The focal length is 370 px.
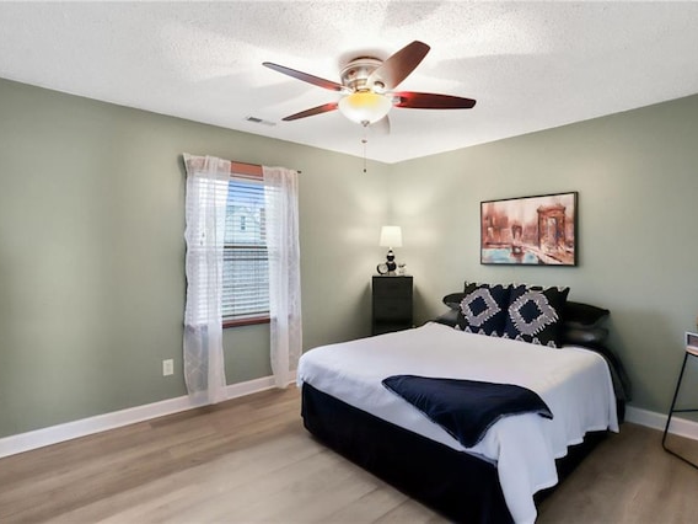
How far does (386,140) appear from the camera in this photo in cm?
386

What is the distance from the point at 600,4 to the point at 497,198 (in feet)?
7.20

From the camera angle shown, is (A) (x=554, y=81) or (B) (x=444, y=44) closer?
(B) (x=444, y=44)

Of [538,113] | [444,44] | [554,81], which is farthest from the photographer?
[538,113]

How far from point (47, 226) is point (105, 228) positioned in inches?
13.5

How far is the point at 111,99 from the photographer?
280 centimetres

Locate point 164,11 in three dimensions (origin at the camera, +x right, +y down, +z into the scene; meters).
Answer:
(-0.89, -1.20, 1.79)

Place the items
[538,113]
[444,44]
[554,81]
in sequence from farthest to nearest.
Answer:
[538,113] → [554,81] → [444,44]

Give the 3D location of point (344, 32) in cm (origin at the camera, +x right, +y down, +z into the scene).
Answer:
(-2, -118, 193)

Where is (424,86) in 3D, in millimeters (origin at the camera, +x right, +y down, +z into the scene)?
(525, -1217, 2610)

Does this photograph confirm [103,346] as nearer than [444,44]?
No

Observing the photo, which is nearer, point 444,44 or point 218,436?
point 444,44

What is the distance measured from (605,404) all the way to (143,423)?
3.37m

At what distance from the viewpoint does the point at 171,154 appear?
10.3ft

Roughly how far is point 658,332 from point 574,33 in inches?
90.2

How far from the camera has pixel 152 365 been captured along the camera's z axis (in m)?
3.07

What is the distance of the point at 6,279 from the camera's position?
2473 mm

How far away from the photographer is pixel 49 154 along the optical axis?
2.62 metres

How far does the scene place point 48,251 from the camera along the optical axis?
8.60 ft

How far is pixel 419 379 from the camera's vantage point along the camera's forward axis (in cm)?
213

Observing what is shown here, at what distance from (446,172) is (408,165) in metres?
0.58

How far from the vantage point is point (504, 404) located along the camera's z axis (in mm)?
1755

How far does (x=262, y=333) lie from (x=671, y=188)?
142 inches
